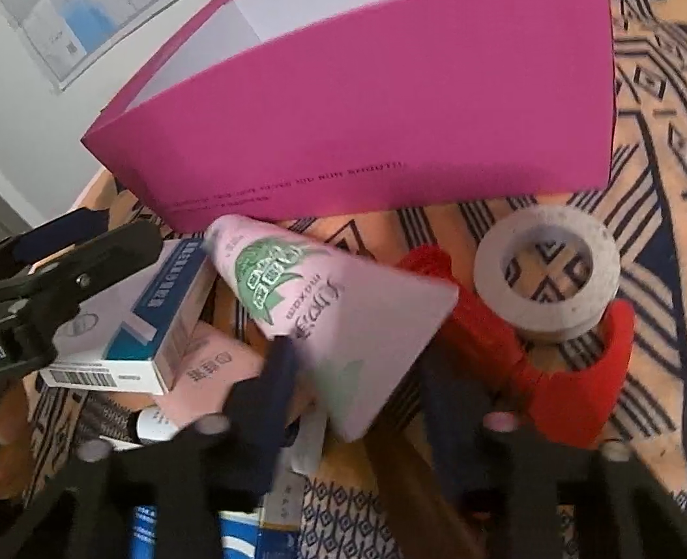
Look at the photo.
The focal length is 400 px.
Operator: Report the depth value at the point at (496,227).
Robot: Roughly 15.8 centimeters from the viewpoint.
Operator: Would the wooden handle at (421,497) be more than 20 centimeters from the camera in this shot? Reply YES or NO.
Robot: NO
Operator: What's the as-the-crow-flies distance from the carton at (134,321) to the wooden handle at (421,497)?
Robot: It comes to 13.4 centimeters.
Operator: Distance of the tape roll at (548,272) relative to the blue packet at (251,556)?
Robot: 15.1 centimeters or so.
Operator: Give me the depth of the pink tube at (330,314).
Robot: I'd estimate 12.6 centimeters.
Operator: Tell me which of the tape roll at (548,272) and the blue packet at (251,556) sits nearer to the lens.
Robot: I'd say the blue packet.
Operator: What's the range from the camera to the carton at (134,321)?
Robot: Looks like 15.8 centimeters.
